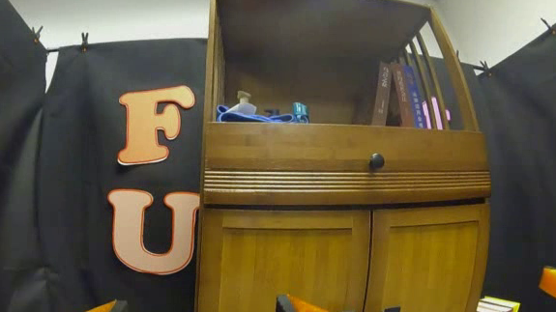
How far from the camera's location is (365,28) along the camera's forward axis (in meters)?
0.850

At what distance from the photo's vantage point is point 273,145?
0.517m

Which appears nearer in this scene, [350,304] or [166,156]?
[350,304]

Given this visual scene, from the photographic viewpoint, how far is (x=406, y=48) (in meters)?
0.921

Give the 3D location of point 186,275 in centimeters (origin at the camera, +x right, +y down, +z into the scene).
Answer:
(-28.0, 44.6, 90.4)

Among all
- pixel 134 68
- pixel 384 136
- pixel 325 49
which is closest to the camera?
pixel 384 136

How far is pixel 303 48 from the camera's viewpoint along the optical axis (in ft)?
3.175

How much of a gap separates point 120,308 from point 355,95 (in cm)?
104.0

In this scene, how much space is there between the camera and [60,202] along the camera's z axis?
879 mm

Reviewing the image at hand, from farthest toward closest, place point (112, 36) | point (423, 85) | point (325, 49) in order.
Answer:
point (112, 36)
point (325, 49)
point (423, 85)

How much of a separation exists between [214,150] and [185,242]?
1.739ft

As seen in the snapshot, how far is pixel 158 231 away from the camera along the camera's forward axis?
896mm

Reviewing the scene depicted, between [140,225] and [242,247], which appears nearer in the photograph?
[242,247]

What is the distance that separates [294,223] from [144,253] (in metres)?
0.626

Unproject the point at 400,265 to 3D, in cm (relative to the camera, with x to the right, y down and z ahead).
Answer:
(23.5, 21.6, 50.3)

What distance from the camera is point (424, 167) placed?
541mm

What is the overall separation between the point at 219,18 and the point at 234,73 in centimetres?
25.3

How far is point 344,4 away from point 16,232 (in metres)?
1.273

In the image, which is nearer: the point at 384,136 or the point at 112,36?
the point at 384,136

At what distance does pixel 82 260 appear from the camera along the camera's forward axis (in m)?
0.875

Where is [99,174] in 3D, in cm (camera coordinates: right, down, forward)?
(-61.0, 7.2, 93.4)

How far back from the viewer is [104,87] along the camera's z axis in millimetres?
1037

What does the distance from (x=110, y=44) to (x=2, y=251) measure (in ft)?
3.450
